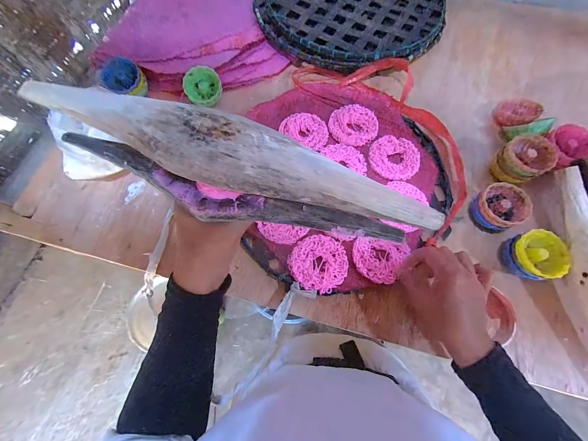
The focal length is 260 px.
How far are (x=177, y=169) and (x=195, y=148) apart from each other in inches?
0.75

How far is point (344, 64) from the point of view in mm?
470

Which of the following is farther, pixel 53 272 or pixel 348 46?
pixel 53 272

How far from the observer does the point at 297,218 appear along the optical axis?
0.694 feet

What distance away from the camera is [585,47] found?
0.492 m

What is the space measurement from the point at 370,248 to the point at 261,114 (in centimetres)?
28.1

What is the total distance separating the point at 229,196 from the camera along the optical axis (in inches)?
8.13

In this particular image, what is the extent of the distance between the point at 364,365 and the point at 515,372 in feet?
0.565

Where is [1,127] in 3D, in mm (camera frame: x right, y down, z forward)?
(-608, -193, 543)

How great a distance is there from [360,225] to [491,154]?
1.205 ft

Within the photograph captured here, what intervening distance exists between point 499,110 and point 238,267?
51.8cm

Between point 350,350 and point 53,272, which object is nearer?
point 350,350

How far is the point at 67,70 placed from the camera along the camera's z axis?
626 millimetres

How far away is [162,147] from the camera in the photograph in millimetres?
172

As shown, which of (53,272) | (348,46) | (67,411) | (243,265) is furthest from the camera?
(67,411)

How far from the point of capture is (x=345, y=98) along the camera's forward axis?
45.7cm

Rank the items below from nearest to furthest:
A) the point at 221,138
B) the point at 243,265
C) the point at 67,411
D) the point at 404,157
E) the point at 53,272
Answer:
the point at 221,138 → the point at 243,265 → the point at 404,157 → the point at 53,272 → the point at 67,411

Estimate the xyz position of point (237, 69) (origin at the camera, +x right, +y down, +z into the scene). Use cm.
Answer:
(-10.5, -27.9, 48.3)

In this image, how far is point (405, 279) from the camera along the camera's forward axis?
0.334 m

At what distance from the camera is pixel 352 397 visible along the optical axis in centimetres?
24.8

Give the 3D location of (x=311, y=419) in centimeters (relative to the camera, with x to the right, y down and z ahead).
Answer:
(1.5, 17.3, 22.6)

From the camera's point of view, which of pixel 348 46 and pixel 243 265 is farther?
pixel 348 46

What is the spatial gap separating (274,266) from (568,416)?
57.63 inches
